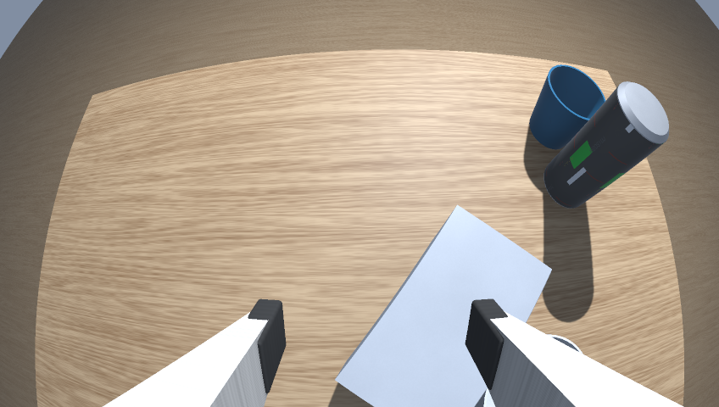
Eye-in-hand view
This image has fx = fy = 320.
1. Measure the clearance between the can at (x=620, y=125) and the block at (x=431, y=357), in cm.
10.3
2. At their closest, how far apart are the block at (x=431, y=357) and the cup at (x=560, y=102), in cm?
14.8
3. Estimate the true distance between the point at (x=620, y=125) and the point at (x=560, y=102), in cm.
7.8
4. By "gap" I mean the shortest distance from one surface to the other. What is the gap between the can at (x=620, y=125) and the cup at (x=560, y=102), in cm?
0.6
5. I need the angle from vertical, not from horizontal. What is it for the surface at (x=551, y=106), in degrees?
7
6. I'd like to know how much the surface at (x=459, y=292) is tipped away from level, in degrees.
0
